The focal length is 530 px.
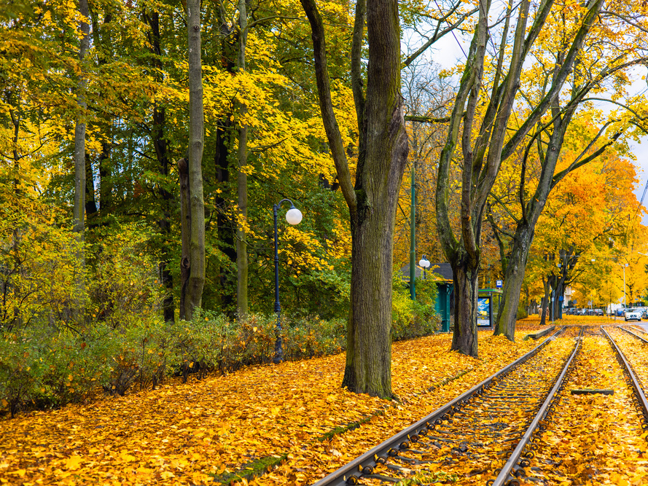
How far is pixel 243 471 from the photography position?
5.06 meters

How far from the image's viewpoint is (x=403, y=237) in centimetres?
3648

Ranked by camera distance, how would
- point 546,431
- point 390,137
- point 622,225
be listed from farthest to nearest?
1. point 622,225
2. point 390,137
3. point 546,431

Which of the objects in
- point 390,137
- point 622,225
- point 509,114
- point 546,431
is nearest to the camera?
point 546,431

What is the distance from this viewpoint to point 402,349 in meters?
17.7

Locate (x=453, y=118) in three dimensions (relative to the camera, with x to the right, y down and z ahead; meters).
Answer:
(3.73, -3.60, 15.23)

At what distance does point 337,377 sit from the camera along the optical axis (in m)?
10.5

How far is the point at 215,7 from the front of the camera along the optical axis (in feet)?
61.1

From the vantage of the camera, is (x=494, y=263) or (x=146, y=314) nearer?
(x=146, y=314)

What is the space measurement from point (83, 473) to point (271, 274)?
620 inches

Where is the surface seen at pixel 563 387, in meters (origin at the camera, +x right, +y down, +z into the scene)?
(4.69, 2.83, 10.32)

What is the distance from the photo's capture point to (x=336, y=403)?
8006mm

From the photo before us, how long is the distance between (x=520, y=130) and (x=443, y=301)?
633 inches

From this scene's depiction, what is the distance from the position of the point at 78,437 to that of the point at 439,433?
447 cm

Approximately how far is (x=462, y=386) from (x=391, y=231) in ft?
12.6

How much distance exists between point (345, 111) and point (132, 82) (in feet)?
31.7

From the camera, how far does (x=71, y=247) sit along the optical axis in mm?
12421

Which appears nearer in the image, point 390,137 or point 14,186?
point 390,137

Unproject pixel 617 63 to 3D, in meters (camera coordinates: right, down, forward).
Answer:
(9.85, -6.05, 17.66)

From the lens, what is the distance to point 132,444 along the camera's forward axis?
19.3 ft

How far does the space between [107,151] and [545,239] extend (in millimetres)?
29428

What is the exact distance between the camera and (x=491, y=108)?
50.4 ft

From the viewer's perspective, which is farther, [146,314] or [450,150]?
[450,150]
